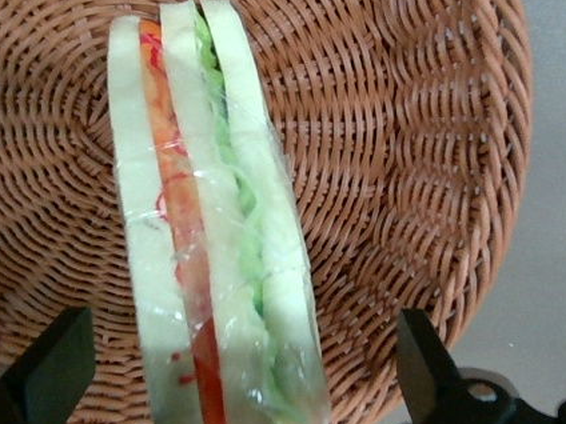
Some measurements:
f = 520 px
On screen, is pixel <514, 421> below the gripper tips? Yes
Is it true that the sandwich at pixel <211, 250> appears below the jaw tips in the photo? No
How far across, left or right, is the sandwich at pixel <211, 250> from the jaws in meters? 0.009 metres to the left
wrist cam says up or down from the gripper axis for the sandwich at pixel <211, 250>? Up
